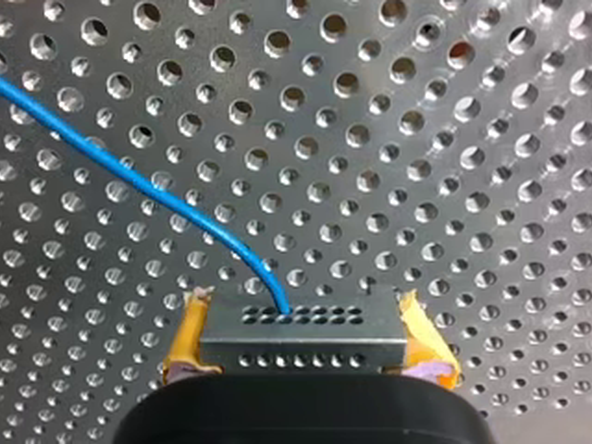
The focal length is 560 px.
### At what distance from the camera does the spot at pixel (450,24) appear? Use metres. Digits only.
0.190

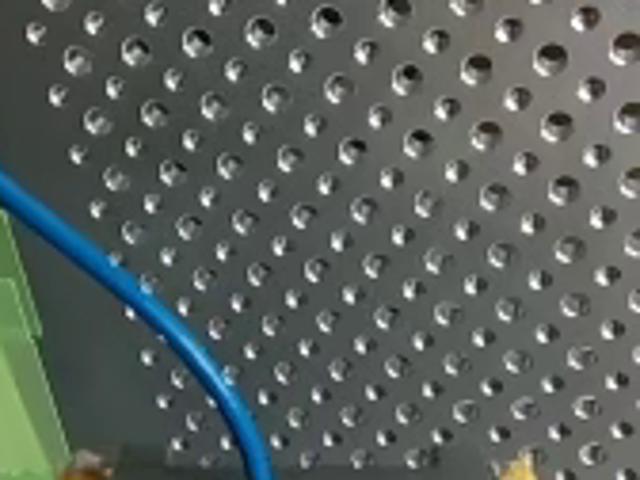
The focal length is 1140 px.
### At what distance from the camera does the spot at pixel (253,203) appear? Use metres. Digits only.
0.369

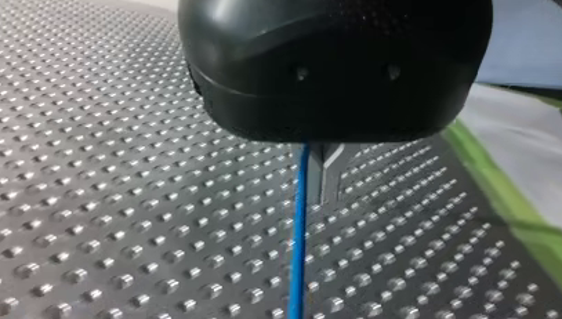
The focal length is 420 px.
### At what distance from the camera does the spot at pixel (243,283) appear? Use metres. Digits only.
0.204

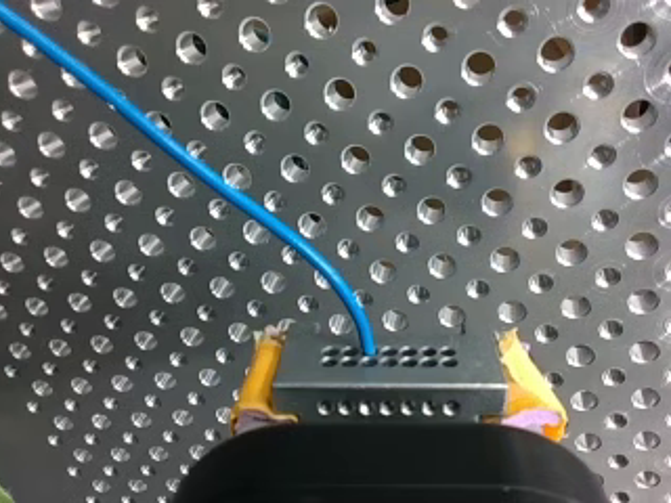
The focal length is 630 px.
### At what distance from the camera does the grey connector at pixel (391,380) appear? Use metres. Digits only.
0.111

